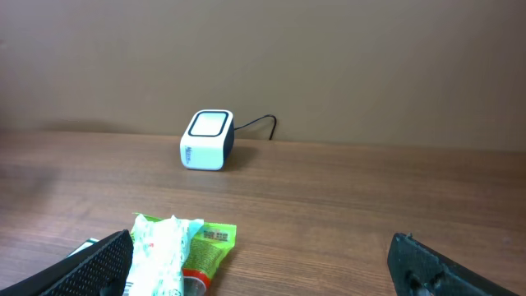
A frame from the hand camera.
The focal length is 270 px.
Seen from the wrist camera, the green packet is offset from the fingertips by 0.059 m left.
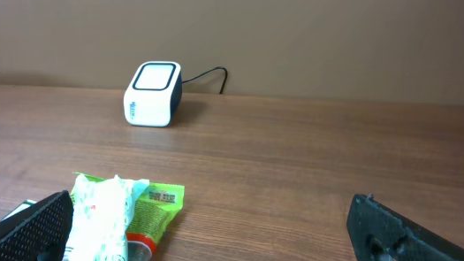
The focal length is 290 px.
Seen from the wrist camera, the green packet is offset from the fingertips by 0.059 m left.
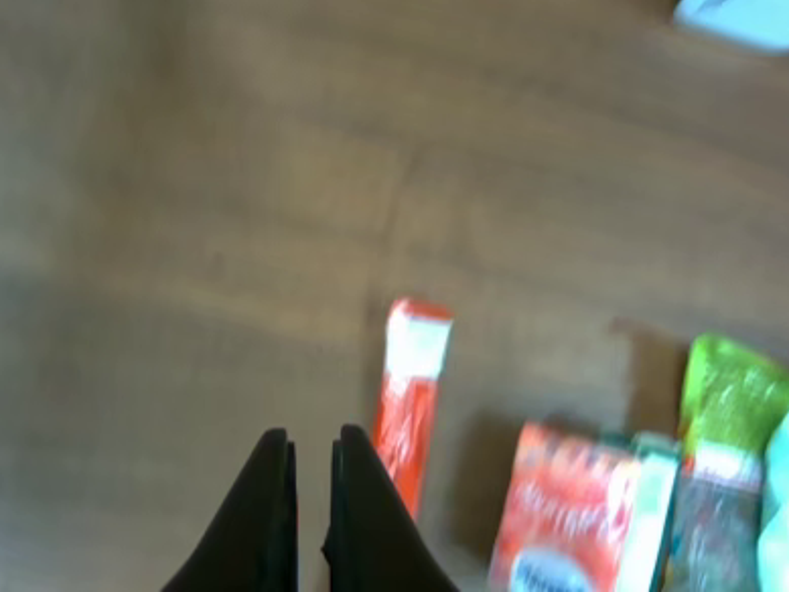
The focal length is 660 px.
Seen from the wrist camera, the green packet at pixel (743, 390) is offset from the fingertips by 0.208 m right.
